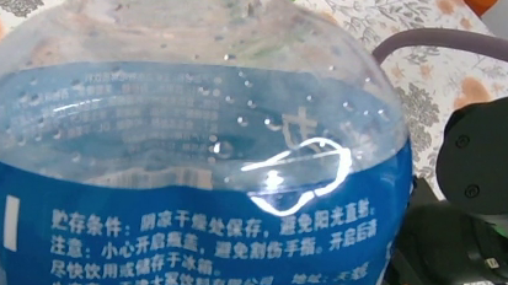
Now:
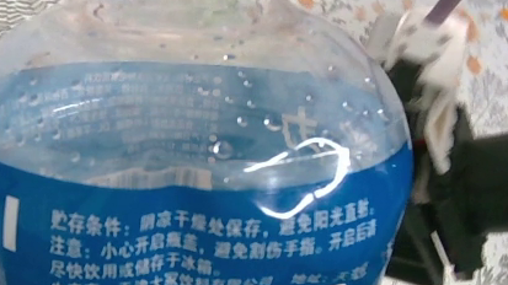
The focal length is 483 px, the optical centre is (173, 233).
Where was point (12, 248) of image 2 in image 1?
on the gripper
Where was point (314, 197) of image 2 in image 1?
moved
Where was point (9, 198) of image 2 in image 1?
on the gripper
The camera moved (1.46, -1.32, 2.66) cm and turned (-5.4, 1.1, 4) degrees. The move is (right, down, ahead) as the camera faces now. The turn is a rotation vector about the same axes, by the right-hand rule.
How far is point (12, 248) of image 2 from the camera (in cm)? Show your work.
In image 1: it moves with the camera, so can't triangulate
Depth by eye ≈ 5.5 cm
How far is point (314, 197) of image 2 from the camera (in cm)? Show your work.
In image 1: it moved, so can't triangulate
Depth by eye ≈ 5.3 cm
